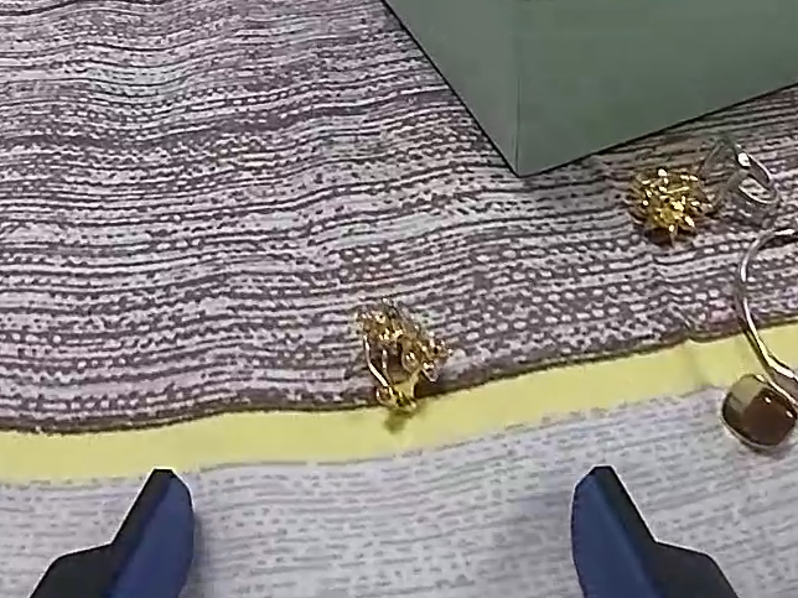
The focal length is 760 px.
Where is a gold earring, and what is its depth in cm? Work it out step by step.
Position in the image: (400, 352)
Opposite edges: (356, 331), (430, 385)
Span in pixels = sqrt((430 - 356)^2 + (385 - 331)^2) = 92 px
Real span: about 1.8 cm
Distance from the camera = focal length * real span / span in pixels = 760 * 1.8 / 92 = 14.9 cm
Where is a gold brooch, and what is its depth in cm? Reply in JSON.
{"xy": [669, 203], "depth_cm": 15.8}
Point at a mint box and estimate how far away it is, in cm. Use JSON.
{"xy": [754, 48], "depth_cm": 16.5}
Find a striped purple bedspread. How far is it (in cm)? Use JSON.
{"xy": [10, 129], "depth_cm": 18.9}
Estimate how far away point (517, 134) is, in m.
0.163
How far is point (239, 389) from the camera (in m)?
0.138
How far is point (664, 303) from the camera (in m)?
0.146
